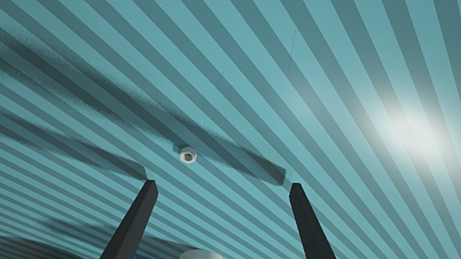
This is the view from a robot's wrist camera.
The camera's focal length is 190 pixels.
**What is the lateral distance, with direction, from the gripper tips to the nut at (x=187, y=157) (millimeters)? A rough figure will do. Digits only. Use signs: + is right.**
-24

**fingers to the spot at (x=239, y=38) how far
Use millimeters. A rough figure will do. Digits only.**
98

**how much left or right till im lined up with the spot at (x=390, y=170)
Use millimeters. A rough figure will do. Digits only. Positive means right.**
+117

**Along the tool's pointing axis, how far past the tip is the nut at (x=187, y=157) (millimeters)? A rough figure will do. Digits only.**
5

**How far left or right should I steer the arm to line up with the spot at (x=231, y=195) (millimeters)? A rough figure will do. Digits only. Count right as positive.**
+6

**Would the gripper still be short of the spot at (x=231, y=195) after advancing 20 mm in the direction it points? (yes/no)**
no

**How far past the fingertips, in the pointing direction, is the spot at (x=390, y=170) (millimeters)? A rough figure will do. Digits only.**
5

